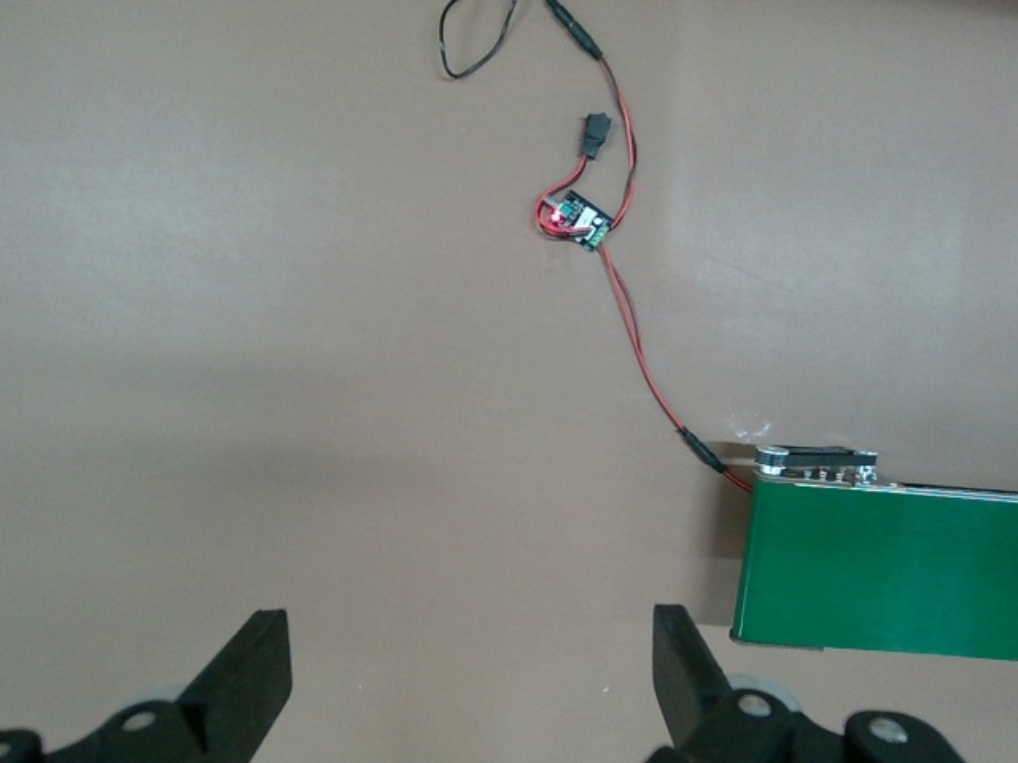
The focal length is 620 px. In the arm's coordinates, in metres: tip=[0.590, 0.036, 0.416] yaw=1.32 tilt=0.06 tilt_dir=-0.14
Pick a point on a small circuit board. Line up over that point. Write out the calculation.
Small circuit board: pixel (575, 213)
Going straight down, the gripper lands at: (500, 387)
Offset right in the image ≈ 0.070 m
Offset up in the image ≈ 0.157 m
Image right, in the arm's axes = (cos(yaw), sin(yaw)) = (cos(1.32), sin(1.32)) = (0.248, 0.969)
Image up, in the arm's axes = (-sin(yaw), cos(yaw)) = (-0.969, 0.248)
Move = offset right × image right + offset up × image up = 0.070 × (0.248, 0.969) + 0.157 × (-0.969, 0.248) = (-0.135, 0.107) m
Goal = tip + move = (0.590, 0.036) + (-0.135, 0.107) = (0.455, 0.143) m
Length of the move = √((-0.135)² + 0.107²) = 0.172 m
Lined up before moving (within 0.02 m)? 0.172 ≥ 0.02, so no
